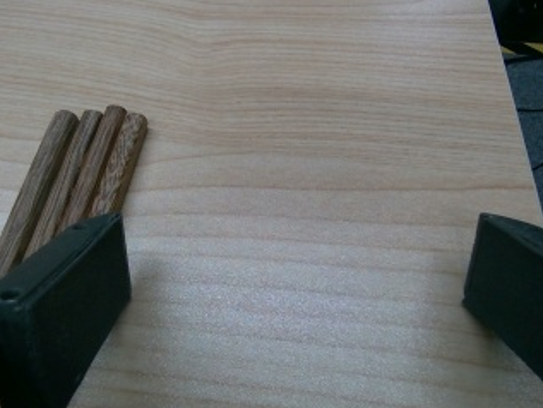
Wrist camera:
From where the picture was taken, the chopsticks at (71, 182) is about 10.5 centimeters away.
Looking at the surface at (33, 273) and the surface at (256, 234), what sits nearer the lens is the surface at (33, 273).
The camera is separated from the surface at (336, 391) by 8.8 centimeters.
